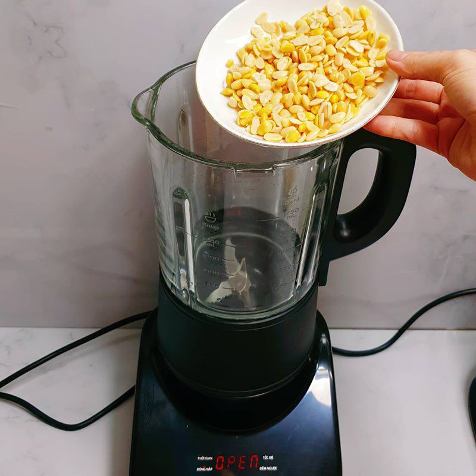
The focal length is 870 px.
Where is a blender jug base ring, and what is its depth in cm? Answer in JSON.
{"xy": [234, 346], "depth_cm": 68.5}
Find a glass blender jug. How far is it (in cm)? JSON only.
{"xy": [251, 237], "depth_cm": 73.7}
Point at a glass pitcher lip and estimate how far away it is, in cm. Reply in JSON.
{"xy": [206, 159], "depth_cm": 61.4}
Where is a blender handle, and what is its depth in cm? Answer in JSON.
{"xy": [375, 202], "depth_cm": 69.9}
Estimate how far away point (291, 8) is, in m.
0.64
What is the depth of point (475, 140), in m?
0.64
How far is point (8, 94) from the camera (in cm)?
71.7
